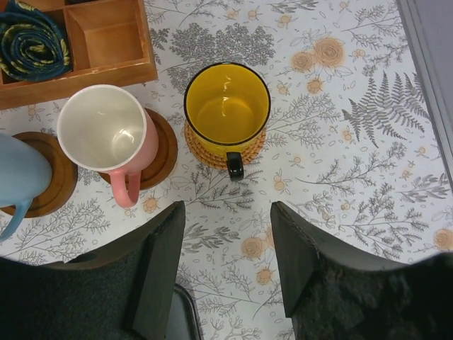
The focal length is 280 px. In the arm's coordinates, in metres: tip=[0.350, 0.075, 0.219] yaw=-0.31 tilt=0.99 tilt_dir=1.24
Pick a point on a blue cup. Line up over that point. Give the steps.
Blue cup: pixel (25, 171)
Where the gripper would land: (226, 207)
Gap right in the image: about -0.210 m
Gap up in the image: about 0.038 m
Image right, in the arm's axes = (cos(yaw), sin(yaw)) = (cos(-0.31), sin(-0.31)) = (0.952, -0.305)
Image up, in the arm's axes = (-sin(yaw), cos(yaw)) = (0.305, 0.952)
Move = gap right * image right + gap up * image up = -0.210 * (0.952, -0.305) + 0.038 * (0.305, 0.952) = (-0.188, 0.100) m
Goal = tip + move = (0.350, 0.075) + (-0.188, 0.100) = (0.162, 0.175) m
Distance to move = sqrt((-0.188)^2 + 0.100^2) = 0.213 m
Lined up to begin with (within 0.02 m)? 0.213 >= 0.02, so no
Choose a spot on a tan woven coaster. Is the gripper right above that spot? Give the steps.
Tan woven coaster: pixel (214, 161)
Where the gripper would land: (226, 207)
Gap right in the image: about -0.015 m
Gap up in the image: about 0.059 m
Image right, in the arm's axes = (cos(yaw), sin(yaw)) = (cos(-0.31), sin(-0.31)) = (0.952, -0.305)
Image up, in the arm's axes = (-sin(yaw), cos(yaw)) = (0.305, 0.952)
Move = gap right * image right + gap up * image up = -0.015 * (0.952, -0.305) + 0.059 * (0.305, 0.952) = (0.004, 0.061) m
Goal = tip + move = (0.350, 0.075) + (0.004, 0.061) = (0.354, 0.136) m
Distance to move = sqrt(0.004^2 + 0.061^2) = 0.061 m
Lined up (within 0.02 m)? 0.061 >= 0.02, so no
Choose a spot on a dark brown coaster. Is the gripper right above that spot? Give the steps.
Dark brown coaster: pixel (159, 169)
Where the gripper would land: (226, 207)
Gap right in the image: about -0.085 m
Gap up in the image: about 0.047 m
Image right, in the arm's axes = (cos(yaw), sin(yaw)) = (cos(-0.31), sin(-0.31)) = (0.952, -0.305)
Image up, in the arm's axes = (-sin(yaw), cos(yaw)) = (0.305, 0.952)
Move = gap right * image right + gap up * image up = -0.085 * (0.952, -0.305) + 0.047 * (0.305, 0.952) = (-0.067, 0.071) m
Goal = tip + move = (0.350, 0.075) + (-0.067, 0.071) = (0.283, 0.146) m
Distance to move = sqrt((-0.067)^2 + 0.071^2) = 0.098 m
Lined up (within 0.02 m)? 0.098 >= 0.02, so no
